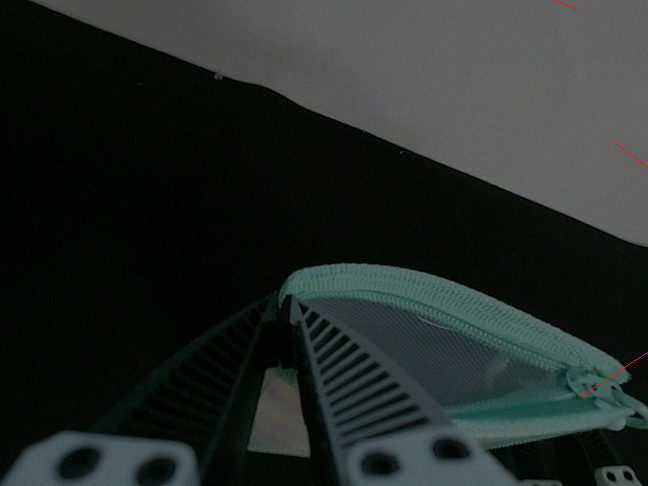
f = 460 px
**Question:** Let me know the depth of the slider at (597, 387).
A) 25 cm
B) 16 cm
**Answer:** B)

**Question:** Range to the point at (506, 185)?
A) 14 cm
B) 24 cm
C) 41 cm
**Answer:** B)

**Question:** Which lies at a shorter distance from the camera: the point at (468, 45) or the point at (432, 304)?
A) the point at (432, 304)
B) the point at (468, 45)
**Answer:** A)

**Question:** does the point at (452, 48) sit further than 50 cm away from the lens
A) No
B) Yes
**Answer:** A)

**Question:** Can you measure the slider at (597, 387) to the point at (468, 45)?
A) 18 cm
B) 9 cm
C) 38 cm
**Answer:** A)

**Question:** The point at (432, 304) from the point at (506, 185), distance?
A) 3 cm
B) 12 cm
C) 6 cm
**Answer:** B)

